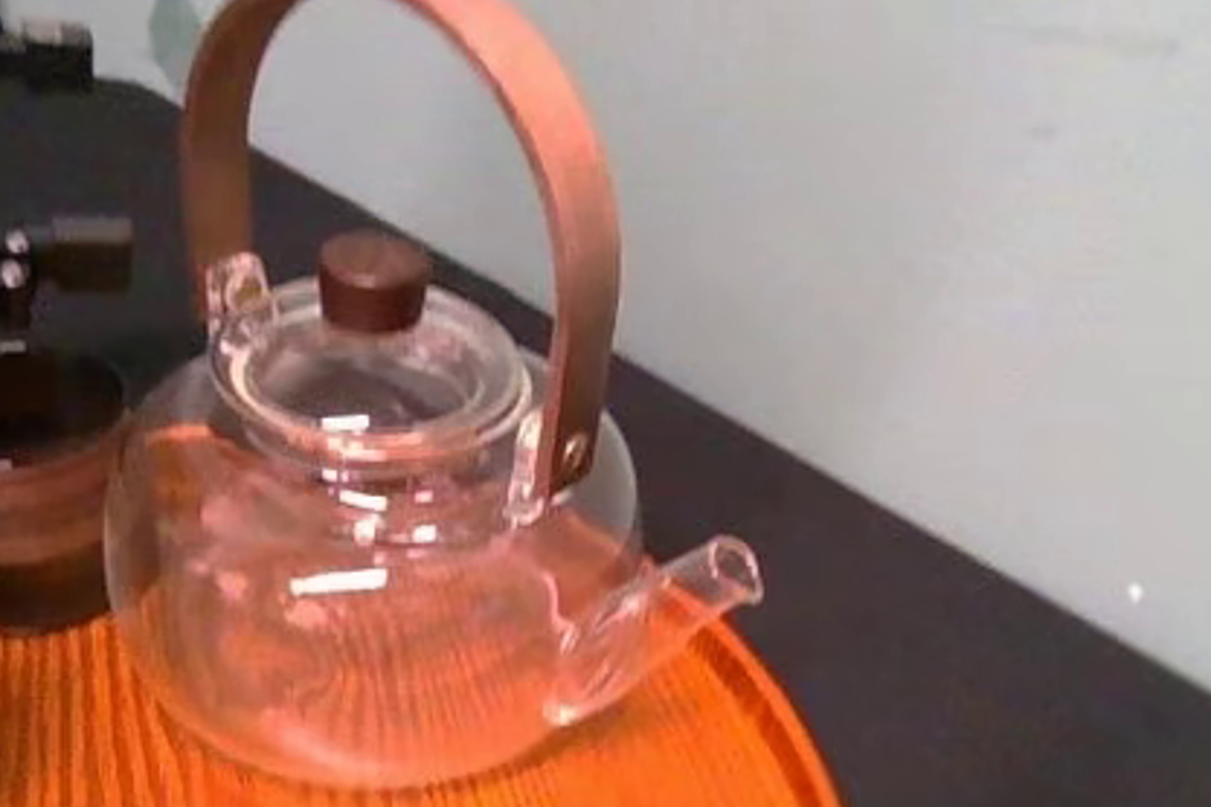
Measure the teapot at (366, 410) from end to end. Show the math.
Physical size: about 18.8 cm
Edge pixels: (217, 18), (499, 761)
Apparent size = sqrt((499 - 217)^2 + (761 - 18)^2) = 795 px
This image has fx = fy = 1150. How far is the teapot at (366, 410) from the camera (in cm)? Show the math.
Depth = focal length * physical size / apparent size = 1150 * 18.8 / 795 = 27.2 cm
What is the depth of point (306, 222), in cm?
59.8
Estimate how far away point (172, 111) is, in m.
0.726
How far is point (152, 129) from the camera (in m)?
0.688
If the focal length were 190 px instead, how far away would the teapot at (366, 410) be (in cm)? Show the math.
Depth = focal length * physical size / apparent size = 190 * 18.8 / 795 = 4.5 cm
